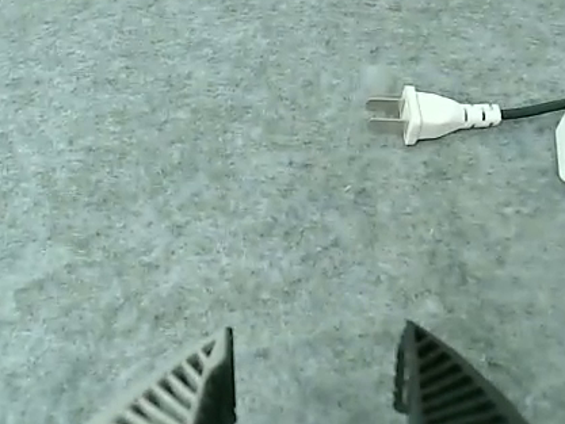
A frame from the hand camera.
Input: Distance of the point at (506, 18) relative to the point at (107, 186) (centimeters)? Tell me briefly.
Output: The estimated distance from the point at (506, 18) to the point at (107, 186) is 19.8 centimeters.
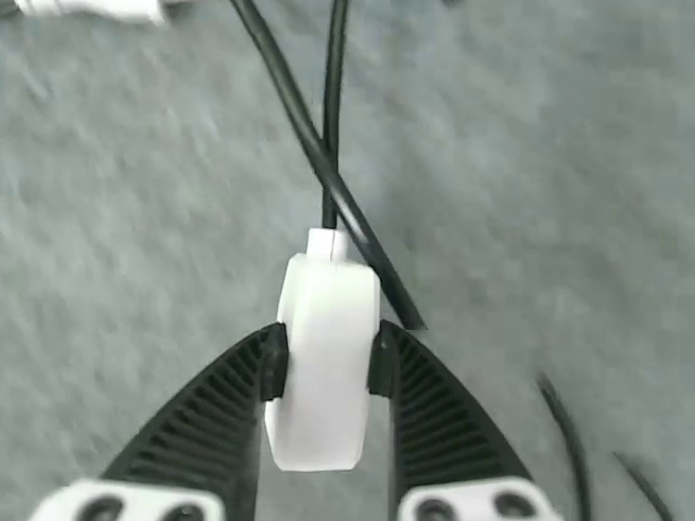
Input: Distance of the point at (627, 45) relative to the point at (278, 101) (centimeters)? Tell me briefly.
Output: The estimated distance from the point at (627, 45) to the point at (278, 101) is 11.9 centimeters.
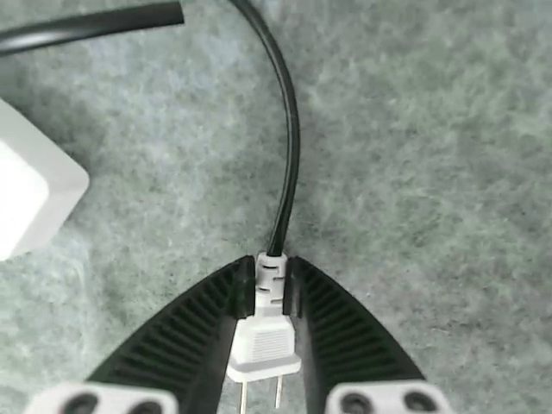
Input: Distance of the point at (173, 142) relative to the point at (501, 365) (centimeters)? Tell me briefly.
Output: The estimated distance from the point at (173, 142) to the point at (501, 365) is 13.0 centimeters.
